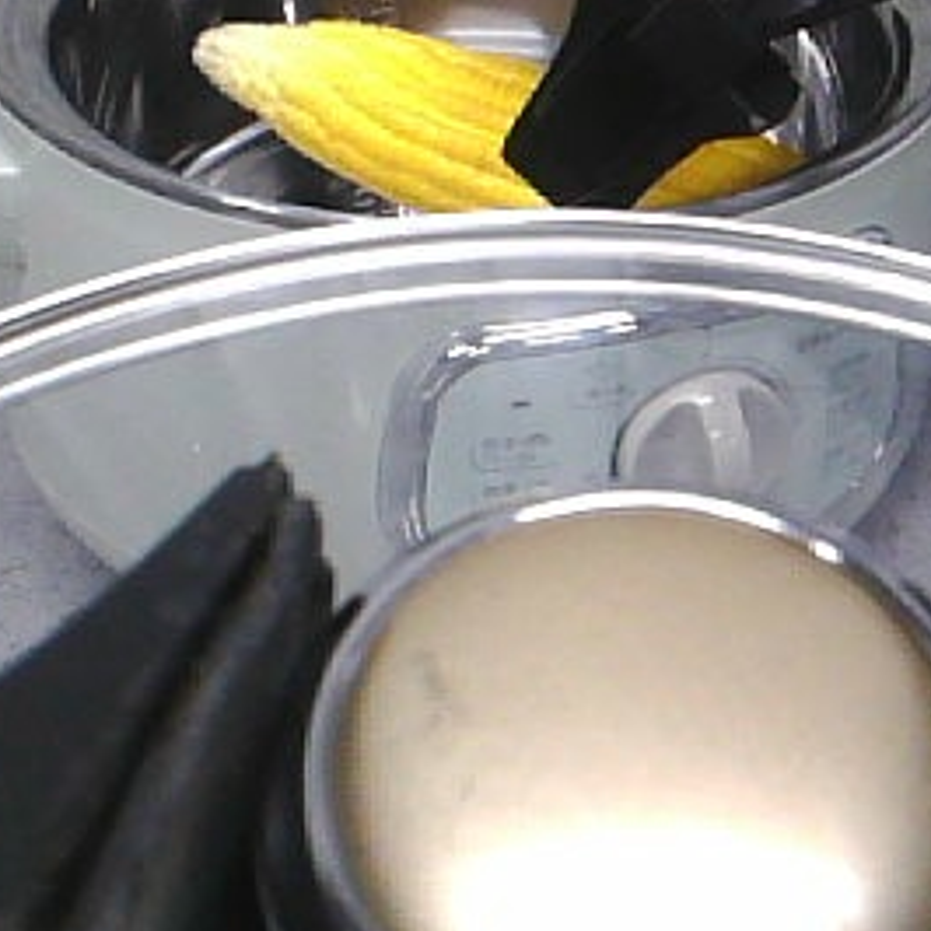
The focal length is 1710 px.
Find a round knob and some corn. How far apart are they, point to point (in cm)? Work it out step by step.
Round knob: pixel (719, 428), depth ≈ 33.3 cm
Corn: pixel (407, 113), depth ≈ 42.6 cm
Gap across the image ≈ 10.1 cm
Depth gap = 42.6 - 33.3 = 9.3 cm
Total distance = √(gap across the image² + depth gap²) = √(10.1² + 9.3²) = 13.7 cm
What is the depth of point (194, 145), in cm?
48.3
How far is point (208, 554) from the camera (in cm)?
10.0
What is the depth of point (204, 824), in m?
0.086
